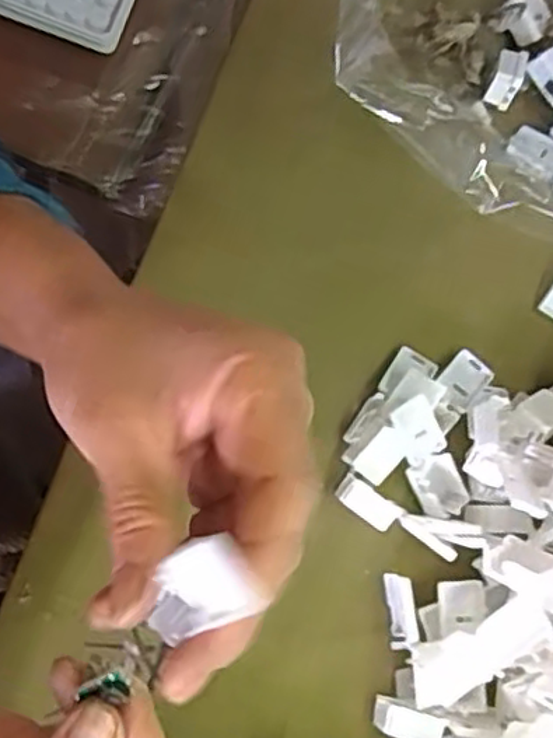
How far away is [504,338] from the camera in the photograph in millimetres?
416

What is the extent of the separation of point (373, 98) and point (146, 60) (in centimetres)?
15.7

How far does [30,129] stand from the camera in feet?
1.374

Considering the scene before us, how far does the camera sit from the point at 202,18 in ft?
1.471

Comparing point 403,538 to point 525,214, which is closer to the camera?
point 403,538

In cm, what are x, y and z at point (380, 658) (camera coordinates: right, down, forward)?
(4.3, 12.8, 35.8)

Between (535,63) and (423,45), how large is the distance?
56 millimetres

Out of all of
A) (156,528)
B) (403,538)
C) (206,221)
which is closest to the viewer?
(156,528)

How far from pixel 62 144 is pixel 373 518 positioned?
254mm

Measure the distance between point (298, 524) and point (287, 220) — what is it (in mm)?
232

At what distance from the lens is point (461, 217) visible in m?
0.407

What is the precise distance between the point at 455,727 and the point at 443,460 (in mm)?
112

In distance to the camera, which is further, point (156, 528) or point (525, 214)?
point (525, 214)

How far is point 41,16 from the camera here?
1.352 feet

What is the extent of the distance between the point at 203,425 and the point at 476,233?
0.231m

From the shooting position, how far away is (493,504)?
1.213 feet

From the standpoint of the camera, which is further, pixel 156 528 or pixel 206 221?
pixel 206 221

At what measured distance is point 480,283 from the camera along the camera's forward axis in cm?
41.4

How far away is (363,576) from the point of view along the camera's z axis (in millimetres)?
363

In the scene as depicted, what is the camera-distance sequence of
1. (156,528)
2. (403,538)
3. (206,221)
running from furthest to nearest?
(206,221)
(403,538)
(156,528)

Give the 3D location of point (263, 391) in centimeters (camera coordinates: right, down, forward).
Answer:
(-0.4, 0.6, 21.6)

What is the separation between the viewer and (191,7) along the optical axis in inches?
17.71

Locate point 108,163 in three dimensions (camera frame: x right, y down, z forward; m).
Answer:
(-0.093, -0.112, 0.422)
